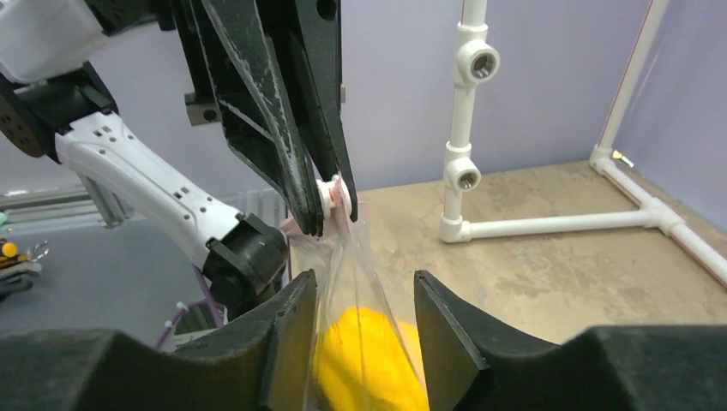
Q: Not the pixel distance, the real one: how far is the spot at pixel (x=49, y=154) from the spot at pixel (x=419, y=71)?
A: approx 52.3 cm
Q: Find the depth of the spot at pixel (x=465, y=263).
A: About 56.7 cm.
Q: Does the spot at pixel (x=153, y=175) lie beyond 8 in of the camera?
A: Yes.
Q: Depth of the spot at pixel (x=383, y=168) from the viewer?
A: Estimated at 74.0 cm.
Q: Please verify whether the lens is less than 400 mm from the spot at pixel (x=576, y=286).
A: No.
